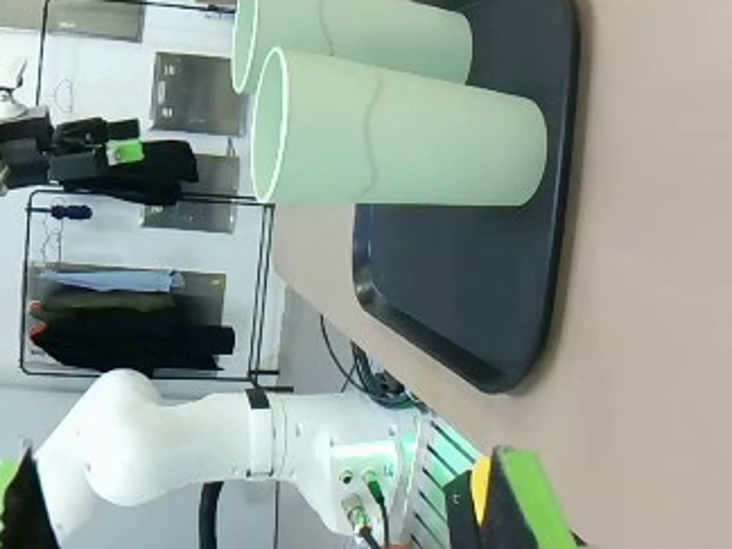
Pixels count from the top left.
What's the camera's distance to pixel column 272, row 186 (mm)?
The camera is 422 mm from pixel column 272, row 186.
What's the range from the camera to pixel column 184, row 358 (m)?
About 4.07 m from the camera.
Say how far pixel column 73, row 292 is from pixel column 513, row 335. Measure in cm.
Around 370 cm, point to point.
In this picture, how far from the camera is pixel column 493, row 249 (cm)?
Depth: 52 cm.
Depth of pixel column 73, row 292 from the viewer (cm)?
It's about 386 cm away.
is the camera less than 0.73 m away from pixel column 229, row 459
no
